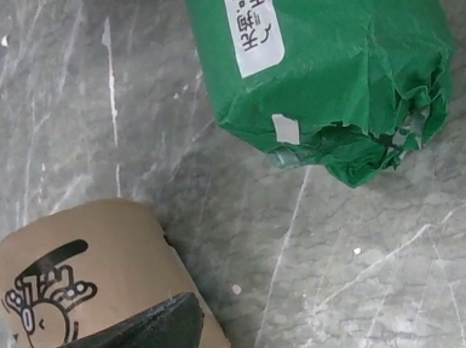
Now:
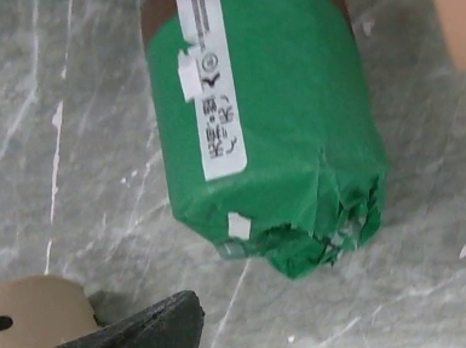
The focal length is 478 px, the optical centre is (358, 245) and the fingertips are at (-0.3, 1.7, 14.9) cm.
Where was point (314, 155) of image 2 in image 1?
[360, 34]
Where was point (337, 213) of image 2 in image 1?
[394, 104]
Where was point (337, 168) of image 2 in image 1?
[389, 48]
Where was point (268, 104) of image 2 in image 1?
out of view
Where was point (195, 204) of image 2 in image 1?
[235, 108]
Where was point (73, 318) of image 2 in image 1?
[144, 239]
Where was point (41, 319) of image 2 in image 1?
[114, 242]
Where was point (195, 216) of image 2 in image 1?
[238, 122]
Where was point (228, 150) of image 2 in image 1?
[262, 39]
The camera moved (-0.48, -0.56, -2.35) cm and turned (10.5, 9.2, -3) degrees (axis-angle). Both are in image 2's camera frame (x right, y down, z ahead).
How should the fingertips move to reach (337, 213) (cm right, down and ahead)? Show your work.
In image 1: (394, 104)
Lens distortion: small
Without the rotation = (394, 104) rotated by (-10.5, -9.2, 3) degrees = (322, 195)
Disparity in y = 195 − 213 = -18 px
Pixels from centre = 195 − 245 = -50 px
Depth = (focal length × move down − pixels from centre × move ahead) ÷ disparity = (478 × (-0.56) − (-50) × (-2.35)) ÷ (-18) = (-267.68 − 117.5) ÷ (-18) = -385.18 ÷ (-18) = 21.4 cm
Right of the camera = (x − centre x) × depth ÷ focal length = (337 − 358) × 21.4 ÷ 478 = -0.9 cm
Down from the camera = (y − centre y) × depth ÷ focal length = (213 − 245) × 21.4 ÷ 478 = -1.4 cm
Offset = (right, down, depth) − fingertips = (-0.9, -1.4, 21.4) − (-0.3, 1.7, 14.9) = (-0.6, -3.1, 6.5) cm
Between the fingers? no
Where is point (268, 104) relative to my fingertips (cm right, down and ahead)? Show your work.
In image 1: out of view, so can't triangulate
Estimated depth ≈ 19.8 cm
Right of the camera = (x − centre x) × depth ÷ focal length = (268 − 358) × 19.8 ÷ 478 = -3.7 cm
Down from the camera = (y − centre y) × depth ÷ focal length = (104 − 245) × 19.8 ÷ 478 = -5.8 cm
Offset = (right, down, depth) − fingertips = (-3.7, -5.8, 19.8) − (-0.3, 1.7, 14.9) = (-3.4, -7.5, 4.9) cm
Between the fingers? no
